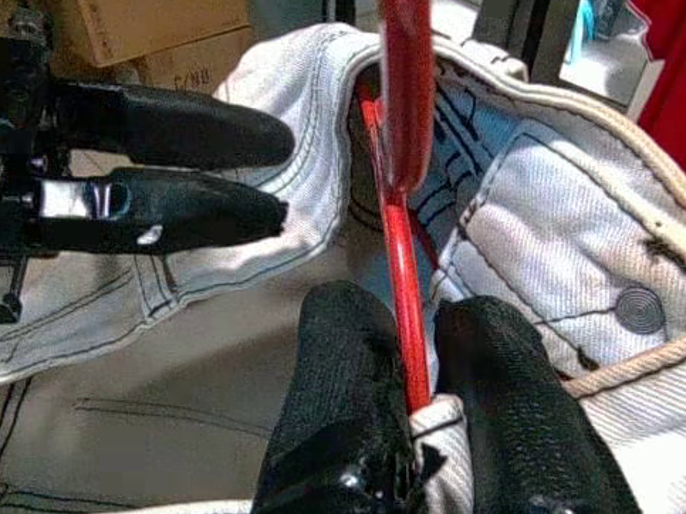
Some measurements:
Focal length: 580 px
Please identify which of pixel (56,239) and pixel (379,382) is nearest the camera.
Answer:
pixel (379,382)
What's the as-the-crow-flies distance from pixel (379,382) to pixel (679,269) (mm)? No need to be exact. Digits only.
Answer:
52
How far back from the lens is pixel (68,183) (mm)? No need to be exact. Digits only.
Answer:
169
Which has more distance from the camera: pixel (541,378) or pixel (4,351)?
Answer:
pixel (4,351)
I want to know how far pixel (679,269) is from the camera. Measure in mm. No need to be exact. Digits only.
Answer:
86
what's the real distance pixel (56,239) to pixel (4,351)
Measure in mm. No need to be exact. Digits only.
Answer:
57
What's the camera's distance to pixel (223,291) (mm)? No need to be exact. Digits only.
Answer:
206
